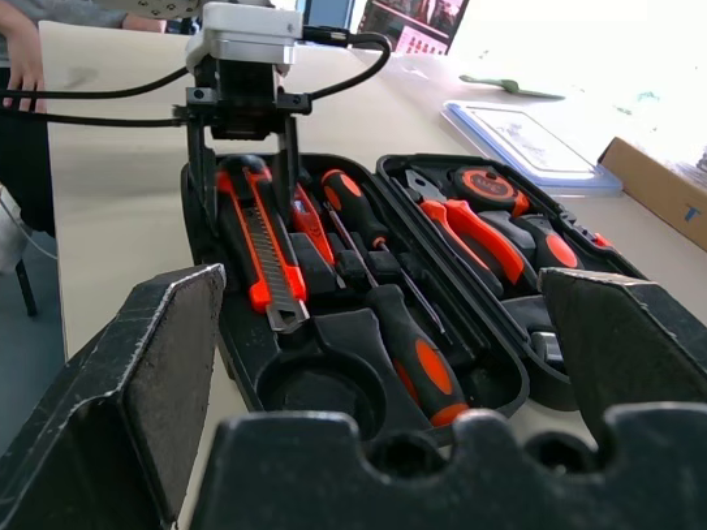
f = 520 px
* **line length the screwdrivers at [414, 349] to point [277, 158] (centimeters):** 15.1
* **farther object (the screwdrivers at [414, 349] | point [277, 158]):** point [277, 158]
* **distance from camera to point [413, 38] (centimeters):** 125.3
